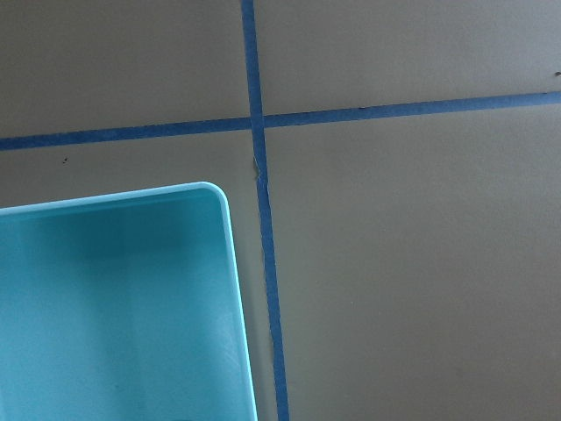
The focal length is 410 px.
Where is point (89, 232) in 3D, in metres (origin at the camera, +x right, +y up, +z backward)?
(-0.160, -0.020, -0.338)

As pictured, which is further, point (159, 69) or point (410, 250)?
point (410, 250)

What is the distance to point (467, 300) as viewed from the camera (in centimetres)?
36.2

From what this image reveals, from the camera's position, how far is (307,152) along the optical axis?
345mm

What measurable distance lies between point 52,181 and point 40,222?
0.035 meters

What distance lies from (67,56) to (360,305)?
0.324 m

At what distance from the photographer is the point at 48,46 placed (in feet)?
1.080

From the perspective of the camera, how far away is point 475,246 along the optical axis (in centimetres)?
35.9

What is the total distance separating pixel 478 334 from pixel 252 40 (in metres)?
0.325

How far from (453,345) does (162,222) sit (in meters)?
0.279

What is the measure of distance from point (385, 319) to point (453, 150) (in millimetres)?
160

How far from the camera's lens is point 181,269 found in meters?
0.344

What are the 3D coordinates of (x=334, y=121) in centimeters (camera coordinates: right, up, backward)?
(4.5, 7.5, -34.5)

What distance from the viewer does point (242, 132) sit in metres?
0.342

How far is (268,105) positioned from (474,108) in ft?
0.583

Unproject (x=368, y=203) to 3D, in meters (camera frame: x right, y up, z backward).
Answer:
(0.075, 0.005, -0.351)

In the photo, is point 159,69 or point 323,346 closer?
point 159,69

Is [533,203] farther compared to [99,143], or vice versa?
[533,203]

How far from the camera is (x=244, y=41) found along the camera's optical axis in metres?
0.336

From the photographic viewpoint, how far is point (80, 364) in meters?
0.345

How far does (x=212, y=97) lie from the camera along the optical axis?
0.338 meters
